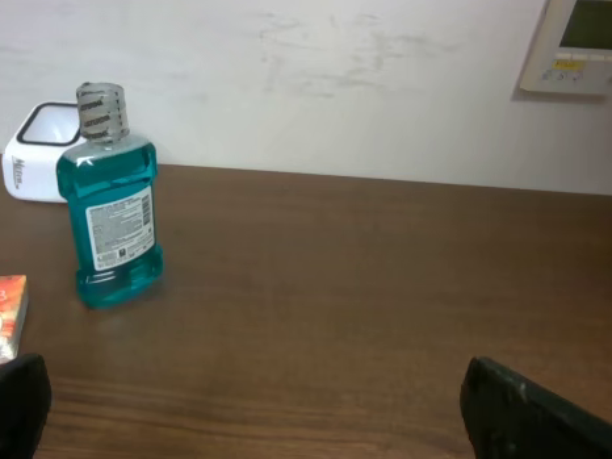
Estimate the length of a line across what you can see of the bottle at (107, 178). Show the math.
True size ≈ 17.4 cm
Edges: (101, 83), (115, 304)
Apparent size = √((115 − 101)² + (304 − 83)²) = 221 px
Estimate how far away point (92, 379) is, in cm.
29.3
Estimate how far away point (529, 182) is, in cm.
64.1
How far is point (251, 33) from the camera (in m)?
0.55
